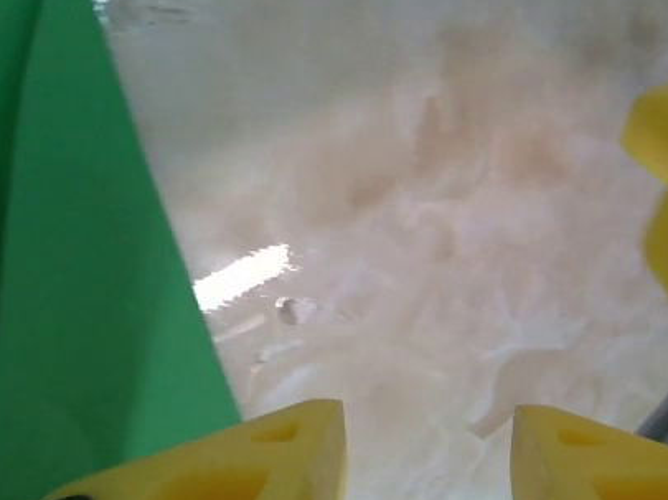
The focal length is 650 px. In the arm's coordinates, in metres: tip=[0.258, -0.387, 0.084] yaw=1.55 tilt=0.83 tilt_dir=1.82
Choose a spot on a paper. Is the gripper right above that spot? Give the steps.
Paper: at (22, 226)
Spot straight below the gripper: (216, 307)
Offset right in the picture ≈ -0.033 m
Offset up in the picture ≈ 0.024 m
Picture right, in the arm's axes = (cos(yaw), sin(yaw)) = (cos(1.55), sin(1.55)) = (0.021, 1.000)
Picture up, in the arm's axes = (-sin(yaw), cos(yaw)) = (-1.000, 0.021)
Move = offset right · picture right + offset up · picture up = -0.033 · (0.021, 1.000) + 0.024 · (-1.000, 0.021) = (-0.025, -0.032) m
Target = tip + move = (0.258, -0.387) + (-0.025, -0.032) = (0.233, -0.419) m
Length of the move = √((-0.025)² + (-0.032)²) = 0.041 m
Lined up (within 0.02 m)? 0.041 ≥ 0.02, so no
